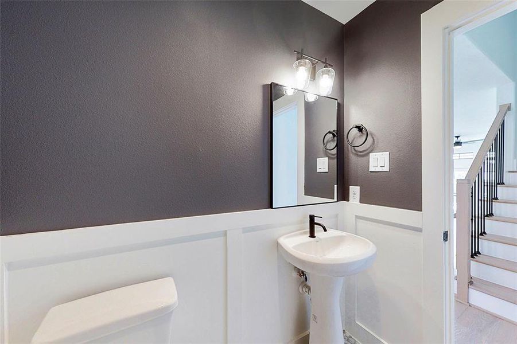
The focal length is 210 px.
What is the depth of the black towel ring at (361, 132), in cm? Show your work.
Opposite edges: (357, 124), (357, 148)
Physical size ≈ 16.9 cm
Apparent size = 148 - 124 = 24 px
Depth = focal length × physical size / apparent size = 210 × 16.9 / 24 = 147.9 cm
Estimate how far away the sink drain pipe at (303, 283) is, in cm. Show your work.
Opposite edges: (300, 269), (305, 294)
Physical size ≈ 16.3 cm
Apparent size = √((305 - 300)² + (294 - 269)²) = 25 px
Depth = focal length × physical size / apparent size = 210 × 16.3 / 25 = 136.9 cm
